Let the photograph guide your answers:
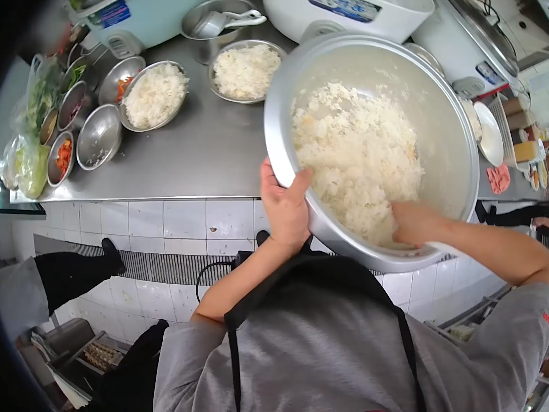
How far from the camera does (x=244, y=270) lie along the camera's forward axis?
27.5cm

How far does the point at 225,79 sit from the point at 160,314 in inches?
57.81

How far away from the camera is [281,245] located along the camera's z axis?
0.838 feet

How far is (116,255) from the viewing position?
3.909 feet

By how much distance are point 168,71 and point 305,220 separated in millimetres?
411

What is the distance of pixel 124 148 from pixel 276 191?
0.430m

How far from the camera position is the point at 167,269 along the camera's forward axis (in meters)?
1.231

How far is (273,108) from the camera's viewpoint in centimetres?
26.4

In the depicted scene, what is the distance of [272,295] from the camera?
10.23 inches

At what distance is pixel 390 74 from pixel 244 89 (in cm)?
33.6

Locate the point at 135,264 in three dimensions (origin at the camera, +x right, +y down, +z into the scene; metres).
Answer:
(-1.004, 0.408, 1.219)

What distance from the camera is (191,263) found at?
1259 mm

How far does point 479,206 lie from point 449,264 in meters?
0.712

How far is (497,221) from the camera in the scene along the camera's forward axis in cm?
141.1

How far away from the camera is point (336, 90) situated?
0.418 metres

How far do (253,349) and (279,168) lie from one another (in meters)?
0.213

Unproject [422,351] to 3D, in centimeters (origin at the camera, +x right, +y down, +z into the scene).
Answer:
(12.9, 13.8, 12.3)

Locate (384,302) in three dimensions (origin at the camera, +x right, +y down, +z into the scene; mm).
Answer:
(131, 121, 215)
